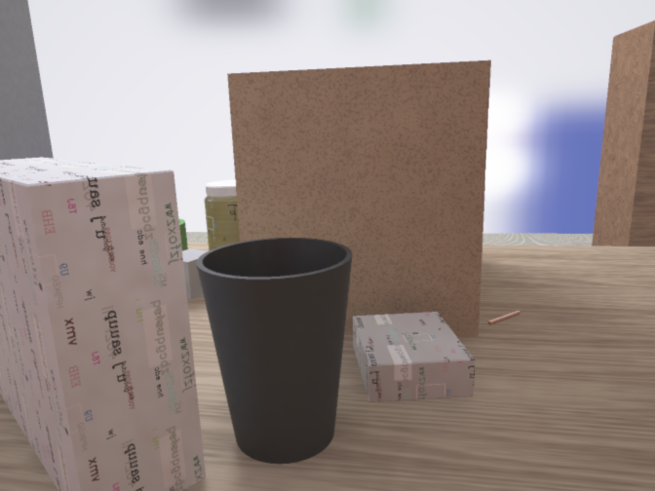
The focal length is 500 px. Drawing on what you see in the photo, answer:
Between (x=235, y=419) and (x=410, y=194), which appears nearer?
(x=235, y=419)

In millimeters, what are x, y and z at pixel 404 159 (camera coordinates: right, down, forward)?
(61, -68, 391)

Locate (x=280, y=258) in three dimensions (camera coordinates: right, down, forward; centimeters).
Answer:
(-3.0, 0.8, 31.3)

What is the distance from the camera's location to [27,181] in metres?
0.192

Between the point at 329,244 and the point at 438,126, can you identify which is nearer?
the point at 329,244

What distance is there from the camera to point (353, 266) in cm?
41.7

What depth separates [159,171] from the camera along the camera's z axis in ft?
0.713

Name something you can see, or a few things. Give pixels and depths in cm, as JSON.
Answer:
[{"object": "cup", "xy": [279, 340], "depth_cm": 24.4}, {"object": "box", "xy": [86, 317], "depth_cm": 20.4}]

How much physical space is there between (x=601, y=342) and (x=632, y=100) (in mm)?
1118

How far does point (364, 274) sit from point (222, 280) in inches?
7.75

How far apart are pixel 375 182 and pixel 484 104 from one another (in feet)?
0.326

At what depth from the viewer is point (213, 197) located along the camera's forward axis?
673 mm

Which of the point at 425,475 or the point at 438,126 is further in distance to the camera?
the point at 438,126

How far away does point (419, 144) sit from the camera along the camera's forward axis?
387mm

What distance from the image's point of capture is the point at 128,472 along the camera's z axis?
229 millimetres

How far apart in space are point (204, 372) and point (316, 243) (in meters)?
0.147

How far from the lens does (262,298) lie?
23.5cm

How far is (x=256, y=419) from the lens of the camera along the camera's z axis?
0.263m
